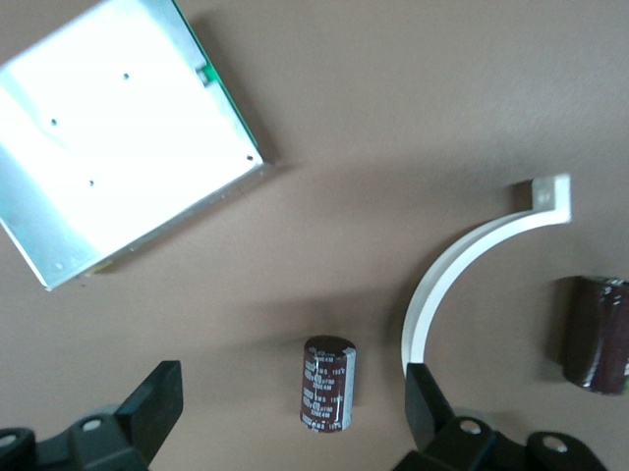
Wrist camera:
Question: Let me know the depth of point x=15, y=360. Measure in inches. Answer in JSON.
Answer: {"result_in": 9.4}

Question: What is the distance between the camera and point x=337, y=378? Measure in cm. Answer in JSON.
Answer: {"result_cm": 20.9}

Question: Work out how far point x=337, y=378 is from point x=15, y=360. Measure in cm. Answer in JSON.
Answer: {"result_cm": 20.5}

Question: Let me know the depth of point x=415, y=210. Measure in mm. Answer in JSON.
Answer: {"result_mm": 223}

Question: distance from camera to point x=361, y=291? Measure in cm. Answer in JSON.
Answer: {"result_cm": 23.0}

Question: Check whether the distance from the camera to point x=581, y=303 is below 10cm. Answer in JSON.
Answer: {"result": false}

